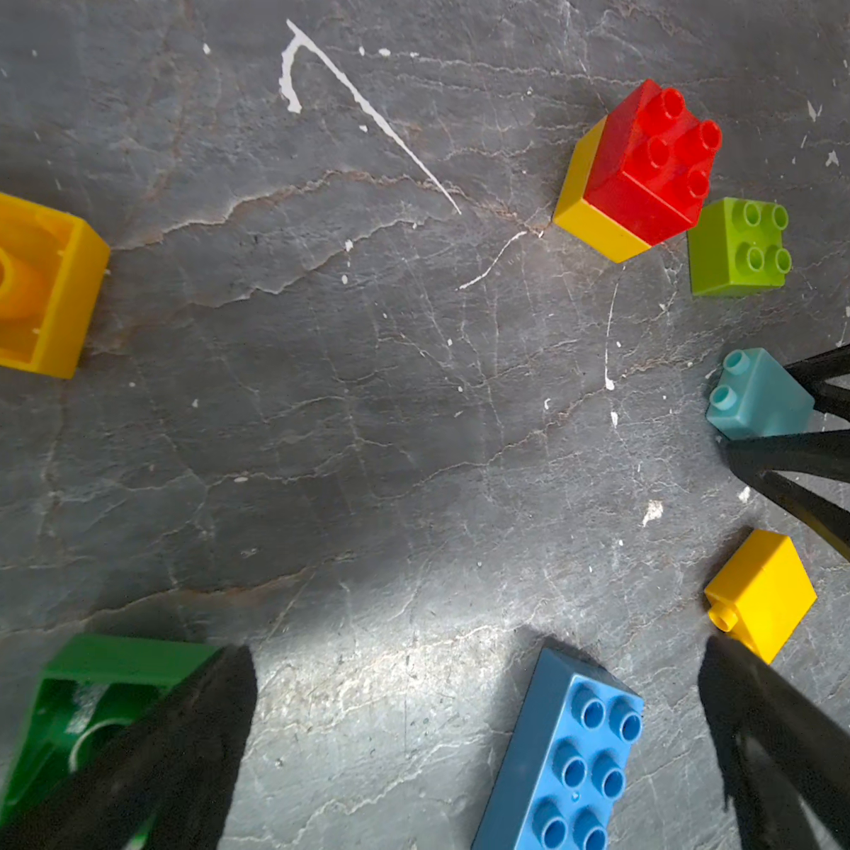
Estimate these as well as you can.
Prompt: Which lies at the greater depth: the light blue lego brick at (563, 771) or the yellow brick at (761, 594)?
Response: yellow brick

